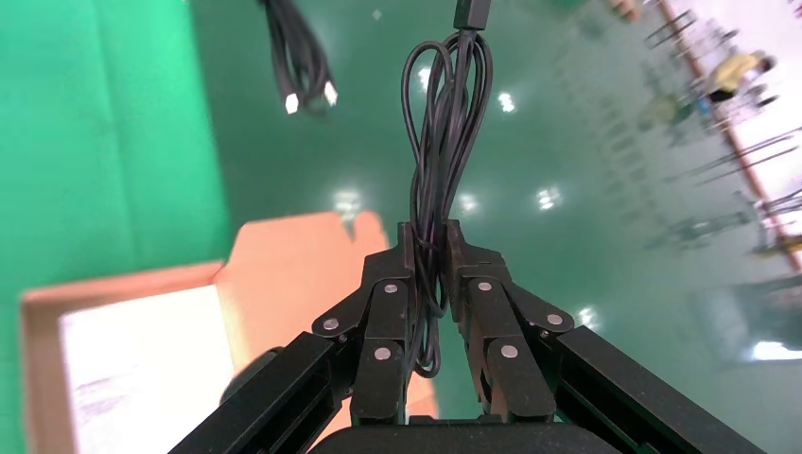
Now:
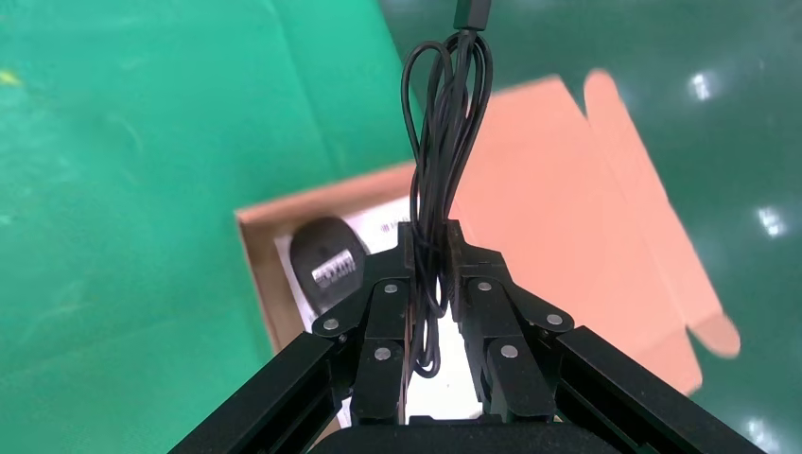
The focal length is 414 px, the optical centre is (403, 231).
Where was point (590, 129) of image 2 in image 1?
[356, 254]
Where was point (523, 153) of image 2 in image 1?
[297, 268]
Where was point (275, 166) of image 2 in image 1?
[79, 254]
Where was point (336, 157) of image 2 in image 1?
[141, 251]
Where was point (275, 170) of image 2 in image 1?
[78, 257]
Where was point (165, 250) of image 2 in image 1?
out of view
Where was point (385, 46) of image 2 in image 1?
[210, 164]
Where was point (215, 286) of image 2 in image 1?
out of view
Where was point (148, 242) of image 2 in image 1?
out of view
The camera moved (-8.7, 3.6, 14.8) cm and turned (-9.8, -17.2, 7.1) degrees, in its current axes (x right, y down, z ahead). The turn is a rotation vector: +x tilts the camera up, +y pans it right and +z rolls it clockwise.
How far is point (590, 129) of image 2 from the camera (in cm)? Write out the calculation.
Same point in image 1: (356, 254)
Lens distortion: small
With the camera's turn undone = (356, 254) rotated by (9.8, 17.2, -7.1) degrees = (480, 180)
Shift in x = 480 − 590 = -110 px
Pixels from centre = 480 − 403 = 77 px
Depth = (focal length × move right − pixels from centre × move ahead) ÷ shift = (414 × (-8.7) − 77 × 14.8) ÷ (-110) = (-3601.8 − 1139.6) ÷ (-110) = -4741.4 ÷ (-110) = 43.1 cm
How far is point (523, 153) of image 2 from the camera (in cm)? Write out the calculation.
Same point in image 1: (297, 268)
Lens distortion: small
With the camera's turn undone = (297, 268) rotated by (9.8, 17.2, -7.1) degrees = (424, 201)
Shift in x = 424 − 523 = -99 px
Pixels from centre = 424 − 403 = 21 px
Depth = (focal length × move right − pixels from centre × move ahead) ÷ shift = (414 × (-8.7) − 21 × 14.8) ÷ (-99) = (-3601.8 − 310.8) ÷ (-99) = -3912.6 ÷ (-99) = 39.5 cm
